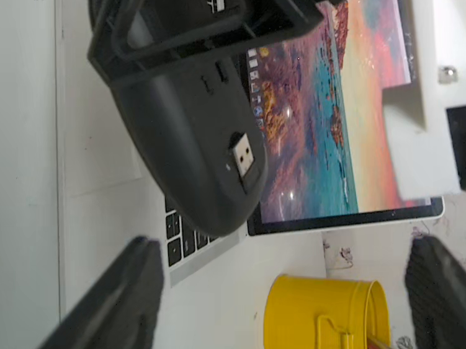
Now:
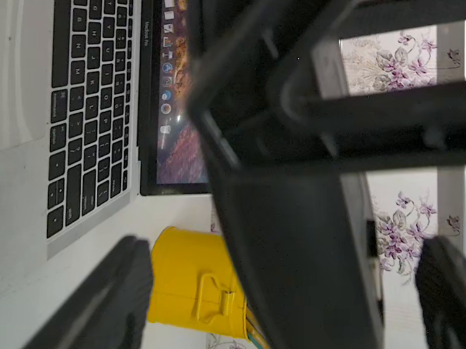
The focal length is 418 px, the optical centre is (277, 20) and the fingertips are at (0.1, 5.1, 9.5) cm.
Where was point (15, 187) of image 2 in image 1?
[139, 215]
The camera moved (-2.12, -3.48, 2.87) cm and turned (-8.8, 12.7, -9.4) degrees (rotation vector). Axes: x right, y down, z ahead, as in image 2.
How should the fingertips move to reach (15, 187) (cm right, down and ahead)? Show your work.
Same point in image 1: (139, 215)
Lens distortion: small
With the camera's turn undone = (139, 215) rotated by (8.8, -12.7, 9.4) degrees = (10, 125)
Disparity in y = 125 − 187 = -62 px
Pixels from centre = 125 − 20 = 105 px
Depth = (focal length × move down − pixels from centre × move ahead) / disparity = (418 × (-3.48) − 105 × 2.87) / (-62) = (-1454.64 − 301.35) / (-62) = -1755.99 / (-62) = 28.3 cm
Right of the camera ≈ -17.8 cm
Down from the camera ≈ 10.5 cm
Offset = (right, down, depth) − fingertips = (-17.8, 10.5, 28.3) − (0.1, 5.1, 9.5) = (-17.9, 5.4, 18.8) cm
Between the fingers? no
